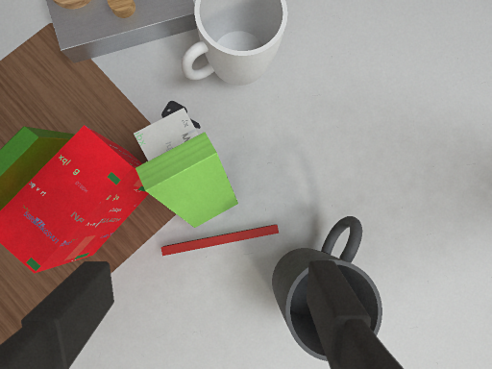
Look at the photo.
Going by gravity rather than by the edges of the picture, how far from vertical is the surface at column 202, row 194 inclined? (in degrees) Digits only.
17

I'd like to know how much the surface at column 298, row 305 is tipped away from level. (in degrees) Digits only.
0

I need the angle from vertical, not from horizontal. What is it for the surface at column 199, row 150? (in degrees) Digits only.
73

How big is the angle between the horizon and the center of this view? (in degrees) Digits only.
84

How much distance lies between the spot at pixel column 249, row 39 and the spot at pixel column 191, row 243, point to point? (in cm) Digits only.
23

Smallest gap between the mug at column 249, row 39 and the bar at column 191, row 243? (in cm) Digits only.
15

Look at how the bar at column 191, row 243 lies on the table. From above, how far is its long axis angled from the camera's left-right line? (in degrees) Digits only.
11

